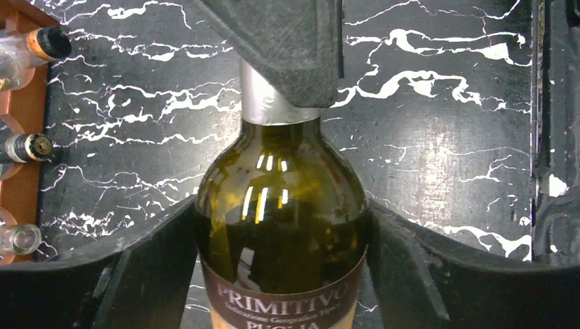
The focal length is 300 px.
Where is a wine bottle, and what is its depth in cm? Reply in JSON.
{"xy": [280, 218], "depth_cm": 9.6}
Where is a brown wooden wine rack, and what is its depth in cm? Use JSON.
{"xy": [22, 102], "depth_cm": 31.8}
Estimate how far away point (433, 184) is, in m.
0.236
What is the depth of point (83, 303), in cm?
6.3
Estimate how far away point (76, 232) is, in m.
0.311
